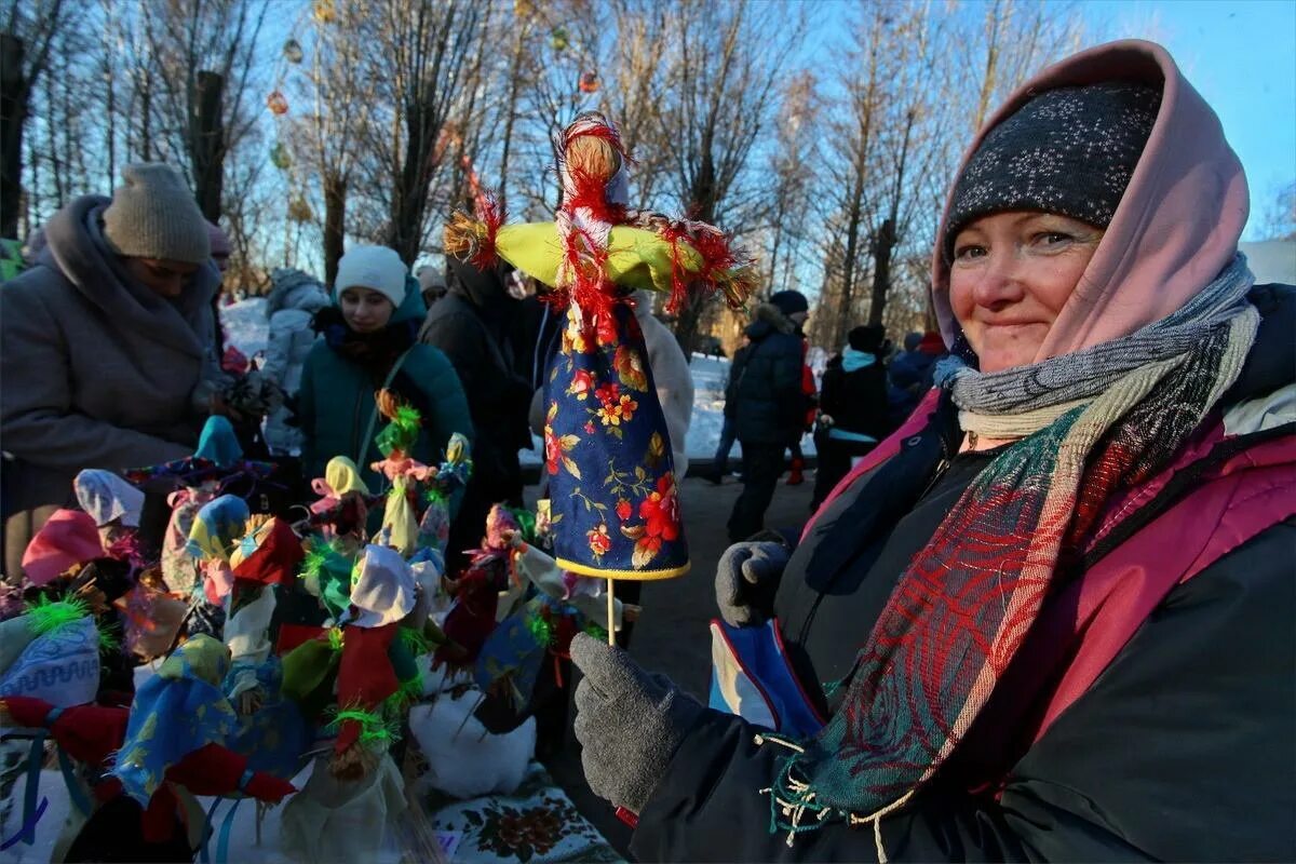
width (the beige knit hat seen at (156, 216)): 189 mm.
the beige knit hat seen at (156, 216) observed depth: 1443 mm.
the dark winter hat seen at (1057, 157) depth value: 684 mm.
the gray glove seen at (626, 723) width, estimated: 99 mm.
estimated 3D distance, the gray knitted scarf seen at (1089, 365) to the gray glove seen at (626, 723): 432 mm.
